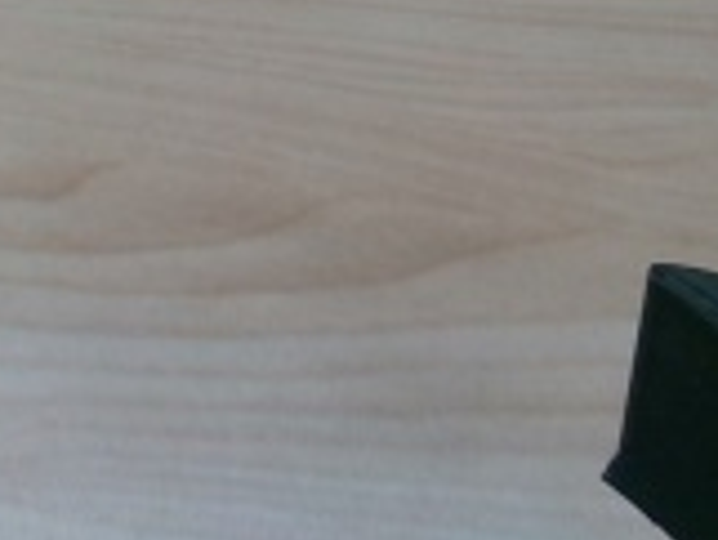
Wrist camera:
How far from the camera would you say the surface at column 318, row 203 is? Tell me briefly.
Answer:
The camera is 8.9 inches from the surface at column 318, row 203.
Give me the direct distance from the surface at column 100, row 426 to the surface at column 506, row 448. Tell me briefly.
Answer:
Somewhere around 3.2 inches.
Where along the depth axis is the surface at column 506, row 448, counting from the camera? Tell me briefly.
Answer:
It's 7.9 inches away.
